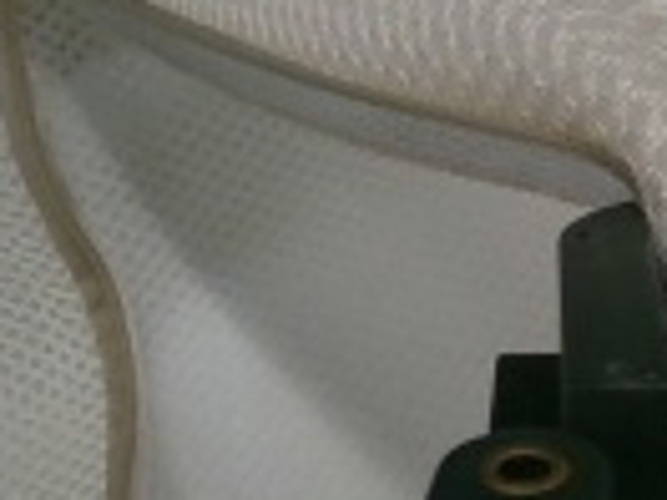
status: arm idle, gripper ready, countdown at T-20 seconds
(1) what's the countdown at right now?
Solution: T-20 seconds
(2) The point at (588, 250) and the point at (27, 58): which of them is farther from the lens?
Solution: The point at (27, 58) lies farther out.
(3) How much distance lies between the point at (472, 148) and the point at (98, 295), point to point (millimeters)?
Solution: About 109 millimeters, straight-line.
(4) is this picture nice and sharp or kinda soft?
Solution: it's pretty soft and blurry, with little fine detail.
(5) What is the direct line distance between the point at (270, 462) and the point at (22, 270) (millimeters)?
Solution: The distance is about 65 millimeters.
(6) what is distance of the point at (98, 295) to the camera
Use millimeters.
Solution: It's about 241 millimeters away.
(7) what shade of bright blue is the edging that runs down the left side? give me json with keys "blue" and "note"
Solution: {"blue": false, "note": "the edging on the left isn't blue, it's a tan or brownish colour"}
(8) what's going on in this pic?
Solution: it's a close-up of pale, mesh-textured material with tan edging, with a dark gripper-like part with a brass-coloured ring in the bottom right corner.
